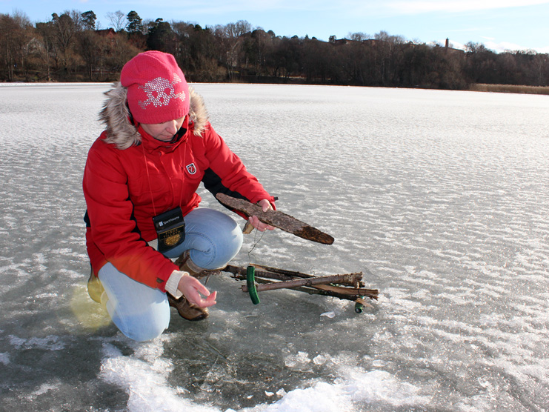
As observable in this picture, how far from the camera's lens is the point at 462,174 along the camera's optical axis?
559 centimetres

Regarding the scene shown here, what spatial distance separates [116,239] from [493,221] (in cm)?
312

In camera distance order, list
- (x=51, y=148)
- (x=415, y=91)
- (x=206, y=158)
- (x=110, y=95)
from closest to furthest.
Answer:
(x=110, y=95)
(x=206, y=158)
(x=51, y=148)
(x=415, y=91)

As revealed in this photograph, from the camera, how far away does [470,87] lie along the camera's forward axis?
4401 cm

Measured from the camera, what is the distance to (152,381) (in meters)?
1.72

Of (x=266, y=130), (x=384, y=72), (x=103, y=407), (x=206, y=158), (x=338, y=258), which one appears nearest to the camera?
(x=103, y=407)

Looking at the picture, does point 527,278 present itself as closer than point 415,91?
Yes

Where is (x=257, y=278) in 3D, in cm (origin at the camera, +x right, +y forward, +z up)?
(-10, 256, -42)

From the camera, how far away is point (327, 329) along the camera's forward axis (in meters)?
2.12

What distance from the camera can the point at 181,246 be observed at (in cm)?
239

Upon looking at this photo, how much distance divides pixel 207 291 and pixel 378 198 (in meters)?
3.03

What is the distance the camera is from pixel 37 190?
14.5 feet

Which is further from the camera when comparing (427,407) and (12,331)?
(12,331)

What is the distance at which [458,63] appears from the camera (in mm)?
65253

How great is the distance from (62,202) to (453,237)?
3.35 meters

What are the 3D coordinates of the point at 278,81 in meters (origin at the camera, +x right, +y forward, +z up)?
(0.67, 66.37, 18.54)

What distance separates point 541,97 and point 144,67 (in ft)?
110

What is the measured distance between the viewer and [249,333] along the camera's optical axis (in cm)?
208

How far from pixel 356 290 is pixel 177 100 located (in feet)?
4.26

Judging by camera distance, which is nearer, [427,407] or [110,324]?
[427,407]

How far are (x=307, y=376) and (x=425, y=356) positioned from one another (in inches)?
20.9

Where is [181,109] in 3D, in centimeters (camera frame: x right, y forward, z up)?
(-41, 196, 42)

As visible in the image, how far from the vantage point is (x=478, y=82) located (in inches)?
2749
